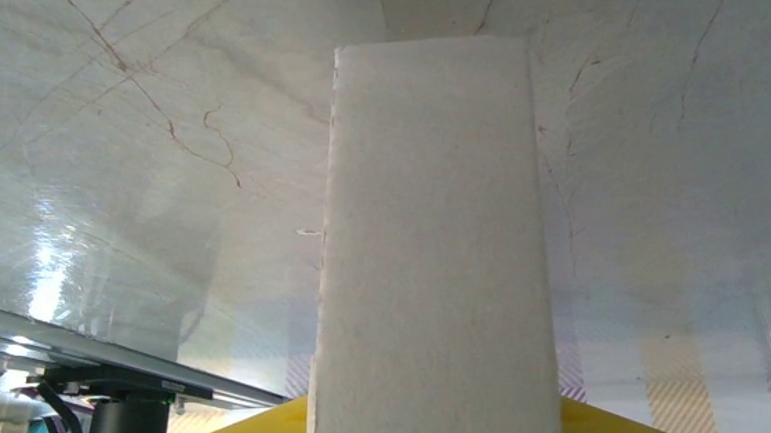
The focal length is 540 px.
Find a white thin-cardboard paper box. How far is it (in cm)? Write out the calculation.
Position in the image: (435, 400)
Endpoints: (322, 288), (548, 288)
Apparent size = 548 - 322 = 226 px
True size ≈ 3.0 cm
Distance from the camera = focal length * true size / apparent size = 540 * 3.0 / 226 = 7.2 cm
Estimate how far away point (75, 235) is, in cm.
17.4
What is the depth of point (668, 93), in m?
0.117
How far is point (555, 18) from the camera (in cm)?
9.5
